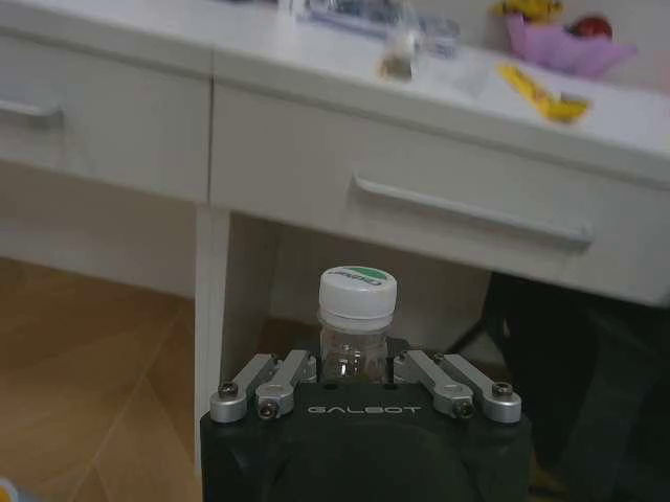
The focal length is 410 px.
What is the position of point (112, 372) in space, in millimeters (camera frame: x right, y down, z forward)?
(-489, 266, 913)

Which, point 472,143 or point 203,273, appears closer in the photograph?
point 472,143

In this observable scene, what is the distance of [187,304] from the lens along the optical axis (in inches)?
44.22

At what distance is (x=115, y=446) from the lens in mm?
783

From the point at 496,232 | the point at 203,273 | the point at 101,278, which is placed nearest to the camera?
the point at 496,232

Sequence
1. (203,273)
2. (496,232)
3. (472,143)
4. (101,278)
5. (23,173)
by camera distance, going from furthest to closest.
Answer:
(101,278)
(23,173)
(203,273)
(496,232)
(472,143)

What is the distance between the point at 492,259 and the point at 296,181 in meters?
0.215

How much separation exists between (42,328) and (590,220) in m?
1.124

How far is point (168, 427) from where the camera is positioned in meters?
0.834

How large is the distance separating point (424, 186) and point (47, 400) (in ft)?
2.892

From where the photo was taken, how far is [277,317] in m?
1.126

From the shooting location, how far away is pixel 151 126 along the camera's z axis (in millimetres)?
382

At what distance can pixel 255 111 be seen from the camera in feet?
1.199

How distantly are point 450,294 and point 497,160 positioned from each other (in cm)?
70.8

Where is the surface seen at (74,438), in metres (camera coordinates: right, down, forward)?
(-0.490, 0.355, 0.779)

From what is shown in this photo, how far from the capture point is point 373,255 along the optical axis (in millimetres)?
1010

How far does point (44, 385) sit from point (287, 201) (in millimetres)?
795

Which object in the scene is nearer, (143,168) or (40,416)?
(143,168)

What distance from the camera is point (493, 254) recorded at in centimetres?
41.6

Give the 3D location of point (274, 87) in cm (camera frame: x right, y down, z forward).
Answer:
(-4.8, -14.5, 35.2)

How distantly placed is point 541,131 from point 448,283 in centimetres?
70.5

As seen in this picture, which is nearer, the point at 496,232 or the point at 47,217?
the point at 496,232

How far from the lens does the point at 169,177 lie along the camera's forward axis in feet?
1.334
